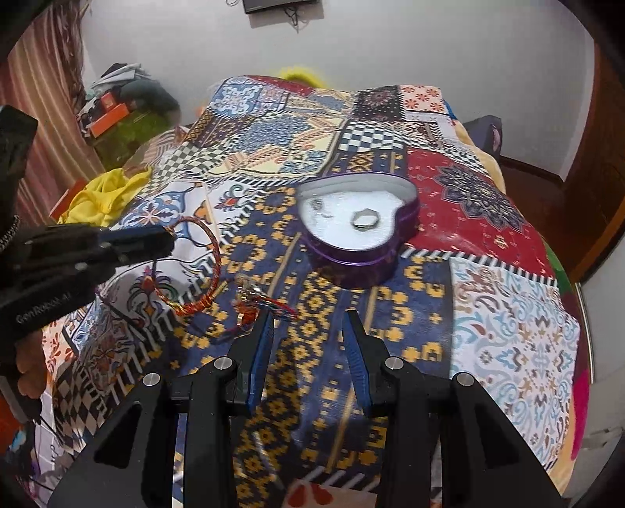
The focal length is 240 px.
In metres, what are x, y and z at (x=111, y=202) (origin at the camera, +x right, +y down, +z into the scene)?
(-0.483, -0.141, 0.450)

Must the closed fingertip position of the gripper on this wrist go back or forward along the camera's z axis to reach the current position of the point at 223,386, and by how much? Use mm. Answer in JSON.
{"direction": "back", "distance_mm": 61}

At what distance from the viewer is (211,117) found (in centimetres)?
51.0

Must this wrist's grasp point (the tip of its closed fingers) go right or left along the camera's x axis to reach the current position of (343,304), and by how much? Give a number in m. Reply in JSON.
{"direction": "right", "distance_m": 0.023}

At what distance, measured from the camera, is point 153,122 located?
1.248m

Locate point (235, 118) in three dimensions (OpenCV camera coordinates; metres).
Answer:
(-0.174, -0.354, 0.519)

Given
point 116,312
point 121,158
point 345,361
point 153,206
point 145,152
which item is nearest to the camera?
point 345,361

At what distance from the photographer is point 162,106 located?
123.0 cm

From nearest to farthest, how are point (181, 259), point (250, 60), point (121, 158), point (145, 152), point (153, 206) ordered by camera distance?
point (181, 259) < point (153, 206) < point (145, 152) < point (250, 60) < point (121, 158)

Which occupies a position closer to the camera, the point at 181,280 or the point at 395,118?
the point at 181,280

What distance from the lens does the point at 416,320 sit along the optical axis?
0.417ft

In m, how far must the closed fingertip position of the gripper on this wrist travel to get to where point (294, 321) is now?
0.023

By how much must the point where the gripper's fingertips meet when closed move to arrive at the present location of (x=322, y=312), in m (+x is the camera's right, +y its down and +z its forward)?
(0.010, -0.002, 0.021)

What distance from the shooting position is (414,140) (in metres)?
0.326

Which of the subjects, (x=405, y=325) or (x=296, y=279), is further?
(x=296, y=279)

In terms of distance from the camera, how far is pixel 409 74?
94.5 cm

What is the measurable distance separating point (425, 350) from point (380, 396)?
6.5cm

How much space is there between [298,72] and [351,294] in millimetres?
1430

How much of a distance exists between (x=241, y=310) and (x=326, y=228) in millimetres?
83

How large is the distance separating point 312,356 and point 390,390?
70 mm

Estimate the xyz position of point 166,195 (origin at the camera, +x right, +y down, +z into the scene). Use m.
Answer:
(-0.164, -0.075, 0.247)

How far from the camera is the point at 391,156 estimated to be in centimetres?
25.3

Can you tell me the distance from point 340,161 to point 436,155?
0.418 feet

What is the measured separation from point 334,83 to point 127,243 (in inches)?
56.09

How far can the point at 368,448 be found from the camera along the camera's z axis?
0.289 feet

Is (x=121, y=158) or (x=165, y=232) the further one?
(x=121, y=158)

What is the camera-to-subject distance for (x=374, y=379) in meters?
0.072
